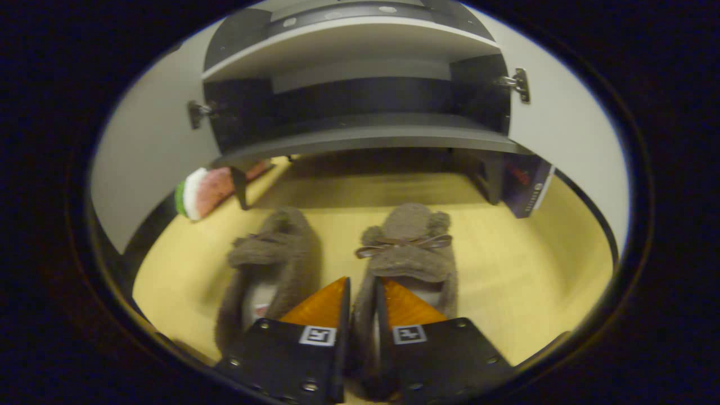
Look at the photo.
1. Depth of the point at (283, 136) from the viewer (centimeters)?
25.6
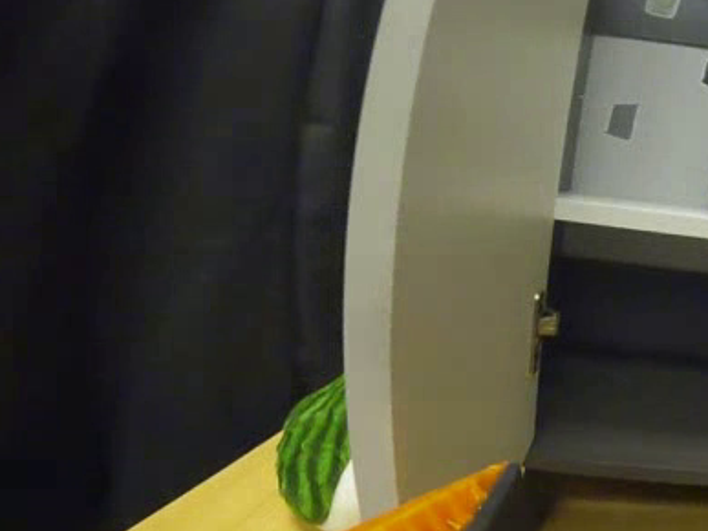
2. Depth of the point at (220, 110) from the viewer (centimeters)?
71.3
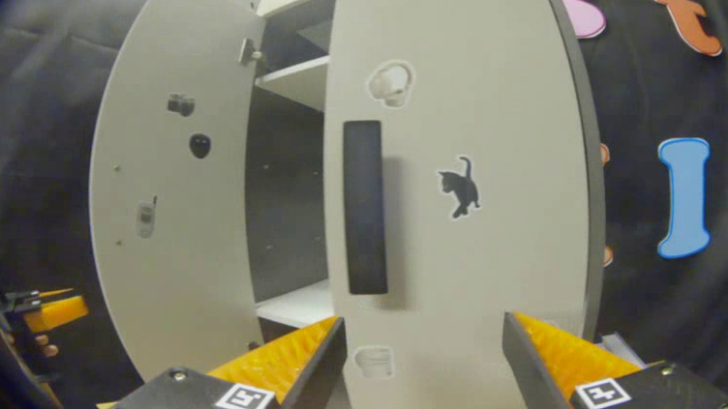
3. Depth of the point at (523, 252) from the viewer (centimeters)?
25.5
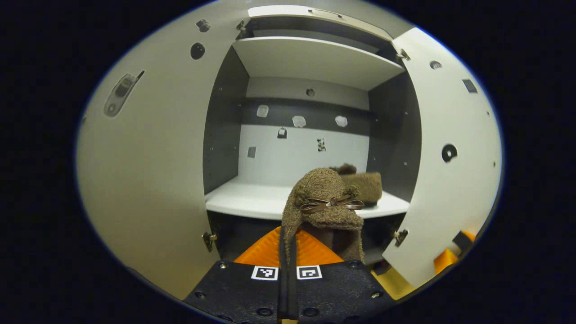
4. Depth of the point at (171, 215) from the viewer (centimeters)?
13.8
